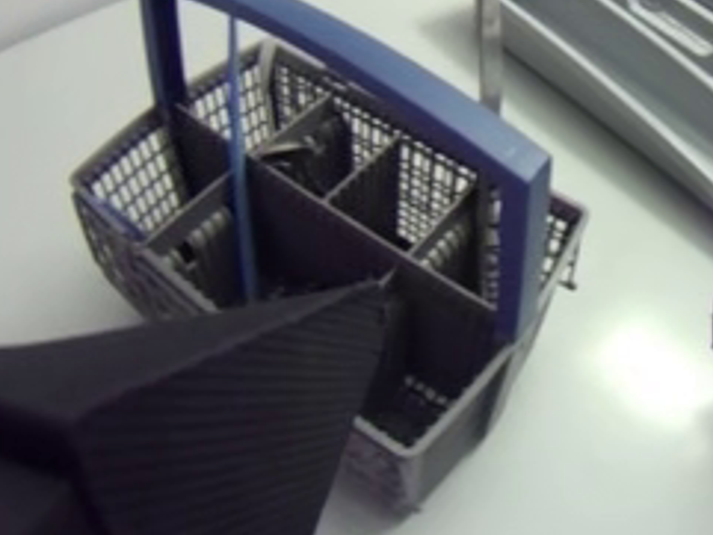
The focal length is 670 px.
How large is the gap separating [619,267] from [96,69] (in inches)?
18.32

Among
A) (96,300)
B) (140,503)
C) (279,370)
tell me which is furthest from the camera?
(96,300)

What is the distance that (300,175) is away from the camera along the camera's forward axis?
1.107 feet

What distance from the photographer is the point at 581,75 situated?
47.0 cm

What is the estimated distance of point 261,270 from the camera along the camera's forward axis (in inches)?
14.73

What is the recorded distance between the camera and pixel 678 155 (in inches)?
16.72

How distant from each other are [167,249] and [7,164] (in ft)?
0.876

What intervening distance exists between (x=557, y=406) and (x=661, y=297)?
0.110m

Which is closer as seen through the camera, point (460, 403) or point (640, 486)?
point (460, 403)

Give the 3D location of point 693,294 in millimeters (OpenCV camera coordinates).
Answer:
(220, 24, 405)

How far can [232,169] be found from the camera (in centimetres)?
32.7

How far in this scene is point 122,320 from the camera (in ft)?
1.352

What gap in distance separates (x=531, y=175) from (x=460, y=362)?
0.136 m

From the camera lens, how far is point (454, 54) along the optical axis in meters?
0.558

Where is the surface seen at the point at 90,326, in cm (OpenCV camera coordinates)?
(-17.3, 4.3, 40.9)

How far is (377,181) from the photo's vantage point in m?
0.347

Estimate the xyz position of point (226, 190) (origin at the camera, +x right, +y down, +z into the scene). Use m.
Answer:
(-0.066, -0.036, 0.333)

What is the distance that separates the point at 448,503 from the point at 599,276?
0.183 meters

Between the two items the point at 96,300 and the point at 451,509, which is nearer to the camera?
the point at 451,509

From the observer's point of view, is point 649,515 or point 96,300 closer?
point 649,515

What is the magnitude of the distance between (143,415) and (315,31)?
0.185 metres

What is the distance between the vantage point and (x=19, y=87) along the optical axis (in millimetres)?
543

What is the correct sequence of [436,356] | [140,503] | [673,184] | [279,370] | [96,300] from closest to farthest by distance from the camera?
[140,503] → [279,370] → [436,356] → [96,300] → [673,184]
